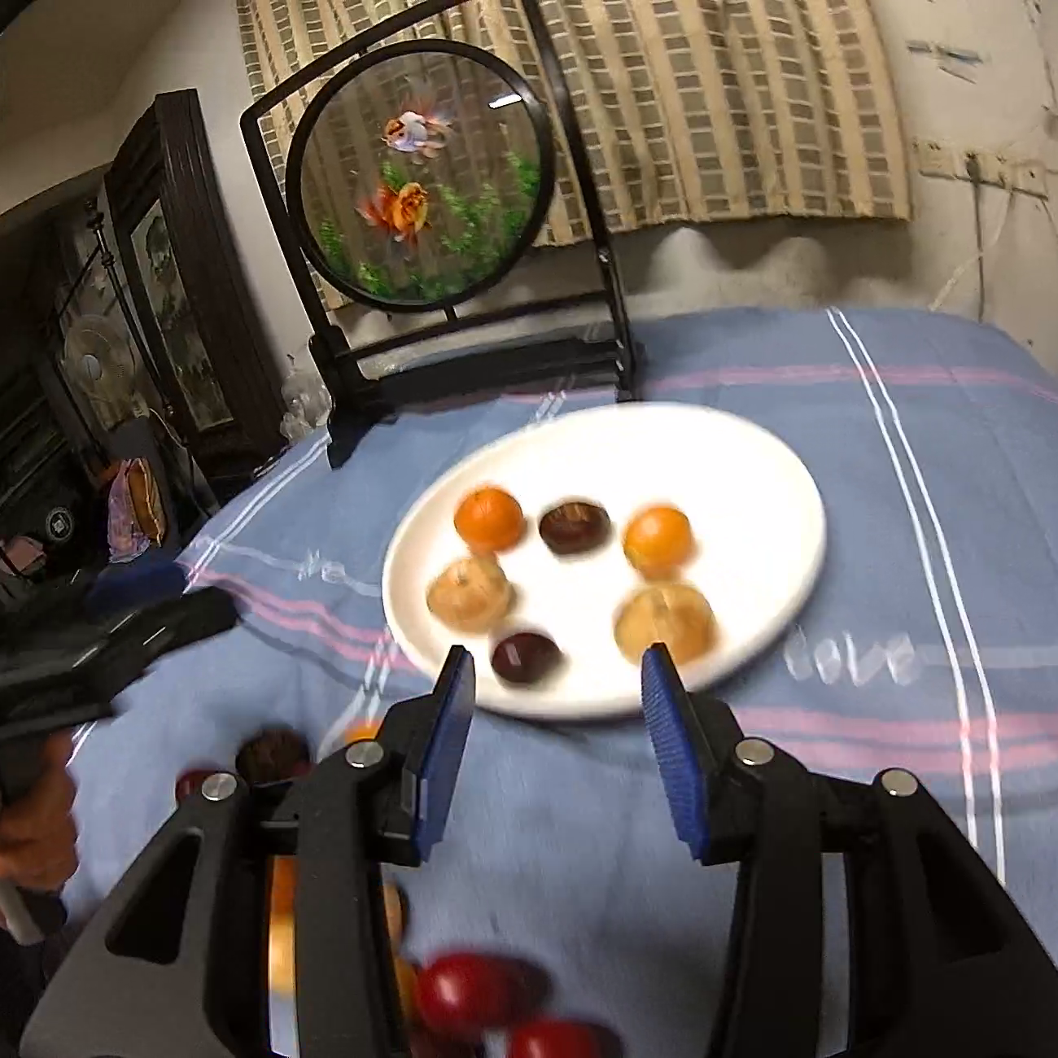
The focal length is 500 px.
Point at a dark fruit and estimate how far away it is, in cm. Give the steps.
Pixel: (523, 659)
Endpoints: (498, 678), (548, 638)
Size in pixels = sqrt((548 - 498)^2 + (678 - 638)^2) = 64 px
Real size: about 2.9 cm
Distance from the camera = focal length * real size / size in pixels = 500 * 2.9 / 64 = 22.7 cm
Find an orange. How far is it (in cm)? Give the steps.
Pixel: (487, 519)
Endpoints: (468, 494), (511, 547)
Size in pixels = sqrt((511 - 468)^2 + (547 - 494)^2) = 68 px
Real size: about 4.3 cm
Distance from the camera = focal length * real size / size in pixels = 500 * 4.3 / 68 = 31.6 cm
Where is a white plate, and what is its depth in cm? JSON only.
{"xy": [749, 497], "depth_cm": 28.7}
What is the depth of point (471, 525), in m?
0.306
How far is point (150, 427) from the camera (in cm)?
151.2
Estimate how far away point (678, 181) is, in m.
0.787
